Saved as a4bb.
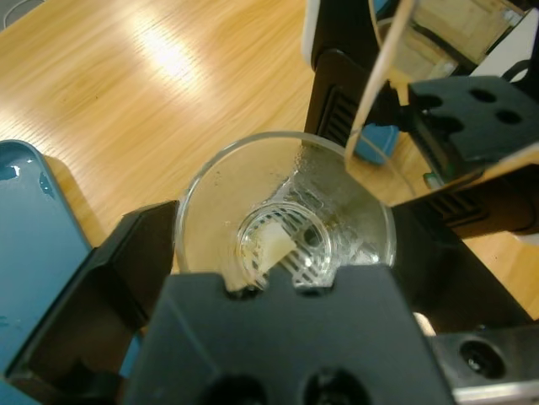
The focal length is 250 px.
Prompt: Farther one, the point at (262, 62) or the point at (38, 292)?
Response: The point at (262, 62)

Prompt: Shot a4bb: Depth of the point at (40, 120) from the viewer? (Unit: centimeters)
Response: 20.9 centimeters

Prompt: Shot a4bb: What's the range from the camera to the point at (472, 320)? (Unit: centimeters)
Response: 6.8 centimeters

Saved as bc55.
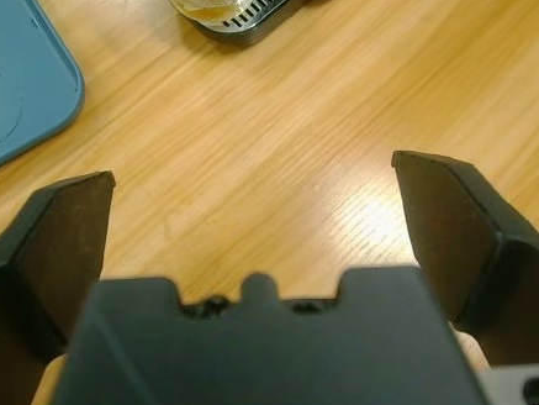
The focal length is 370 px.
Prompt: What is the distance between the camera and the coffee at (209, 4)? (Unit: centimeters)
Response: 23.1 centimeters

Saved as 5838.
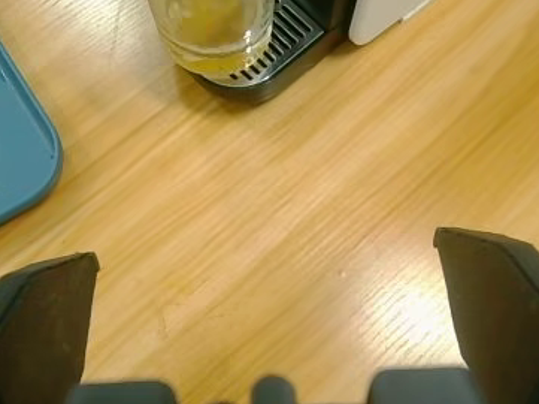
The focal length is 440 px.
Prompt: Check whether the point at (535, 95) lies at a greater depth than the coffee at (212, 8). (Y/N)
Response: Y

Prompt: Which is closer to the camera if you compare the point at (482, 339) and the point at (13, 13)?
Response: The point at (482, 339)

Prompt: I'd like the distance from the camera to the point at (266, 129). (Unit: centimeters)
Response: 28.6 centimeters

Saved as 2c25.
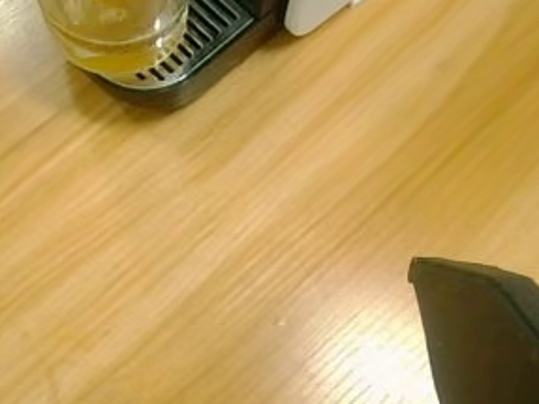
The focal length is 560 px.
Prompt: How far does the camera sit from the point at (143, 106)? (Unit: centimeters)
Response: 27.8 centimeters

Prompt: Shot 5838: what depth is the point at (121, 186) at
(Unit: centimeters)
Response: 26.6 centimeters

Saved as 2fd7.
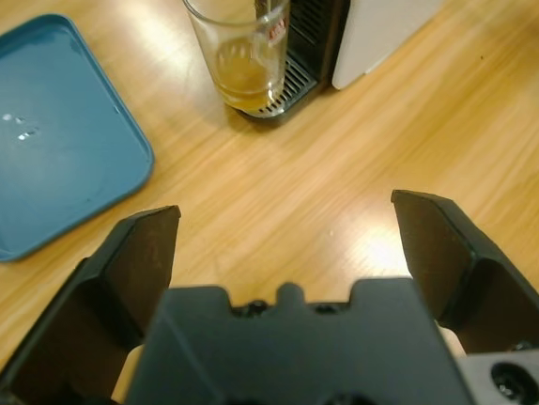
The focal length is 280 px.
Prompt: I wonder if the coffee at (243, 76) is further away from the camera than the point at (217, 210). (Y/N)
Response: N

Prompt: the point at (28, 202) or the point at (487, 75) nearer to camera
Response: The point at (28, 202)

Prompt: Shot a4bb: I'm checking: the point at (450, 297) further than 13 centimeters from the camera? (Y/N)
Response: N

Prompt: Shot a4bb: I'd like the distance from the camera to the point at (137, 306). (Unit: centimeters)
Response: 8.4 centimeters

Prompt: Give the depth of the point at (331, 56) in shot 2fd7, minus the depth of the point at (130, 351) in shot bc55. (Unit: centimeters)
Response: 20.6 centimeters

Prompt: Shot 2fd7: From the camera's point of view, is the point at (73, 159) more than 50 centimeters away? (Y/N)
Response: N

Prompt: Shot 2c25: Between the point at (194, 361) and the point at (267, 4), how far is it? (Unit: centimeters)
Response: 16.9 centimeters

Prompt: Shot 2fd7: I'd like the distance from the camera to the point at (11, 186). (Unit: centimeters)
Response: 26.6 centimeters

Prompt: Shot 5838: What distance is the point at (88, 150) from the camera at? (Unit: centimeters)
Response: 27.5 centimeters

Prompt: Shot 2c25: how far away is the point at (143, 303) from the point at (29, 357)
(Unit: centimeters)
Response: 5.6 centimeters

